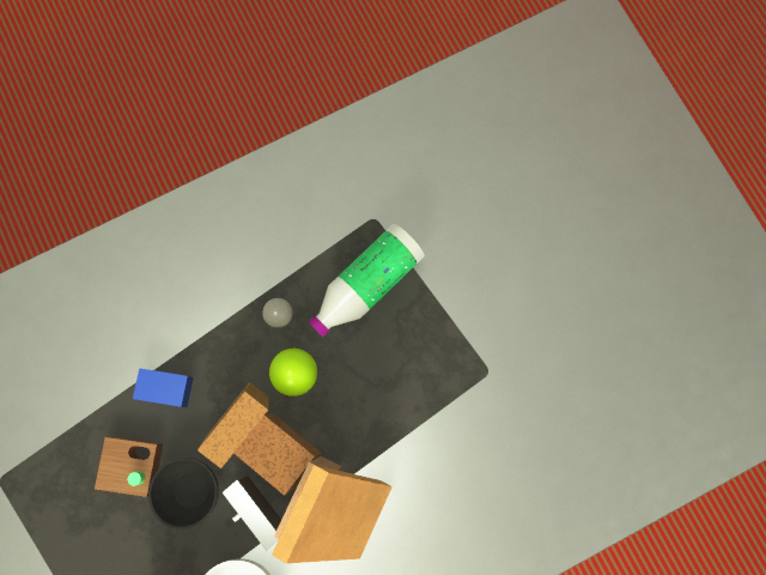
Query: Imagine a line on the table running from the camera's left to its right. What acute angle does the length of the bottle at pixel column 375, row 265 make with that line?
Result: 44 degrees
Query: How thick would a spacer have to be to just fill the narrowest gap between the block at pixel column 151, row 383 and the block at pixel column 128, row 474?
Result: 5.5 centimeters
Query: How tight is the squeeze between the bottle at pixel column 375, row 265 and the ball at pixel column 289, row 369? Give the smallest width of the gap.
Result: 3.1 centimeters
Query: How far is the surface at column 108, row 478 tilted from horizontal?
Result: 0 degrees
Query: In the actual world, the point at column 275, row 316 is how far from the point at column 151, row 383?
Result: 19.8 centimeters
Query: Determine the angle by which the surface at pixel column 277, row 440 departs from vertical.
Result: 90 degrees
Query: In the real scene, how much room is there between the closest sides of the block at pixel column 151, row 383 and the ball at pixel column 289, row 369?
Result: 11.6 centimeters
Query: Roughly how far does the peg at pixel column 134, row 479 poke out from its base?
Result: 1.9 centimeters
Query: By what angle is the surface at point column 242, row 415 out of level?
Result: 12 degrees
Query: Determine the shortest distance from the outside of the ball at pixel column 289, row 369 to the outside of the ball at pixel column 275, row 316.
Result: 3.6 centimeters
